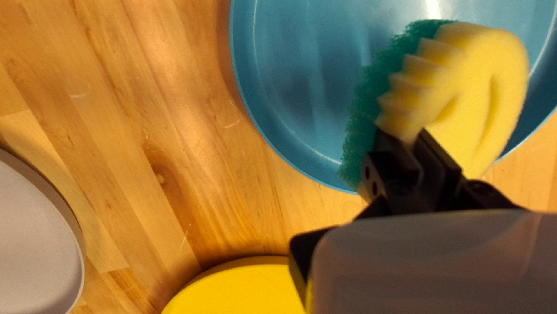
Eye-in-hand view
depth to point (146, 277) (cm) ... 33.0
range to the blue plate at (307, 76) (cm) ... 23.8
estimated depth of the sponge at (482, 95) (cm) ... 14.9
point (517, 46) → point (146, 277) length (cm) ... 36.2
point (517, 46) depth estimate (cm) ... 14.4
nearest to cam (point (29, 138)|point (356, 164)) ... point (356, 164)
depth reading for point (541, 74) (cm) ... 23.6
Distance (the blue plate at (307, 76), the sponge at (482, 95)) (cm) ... 12.1
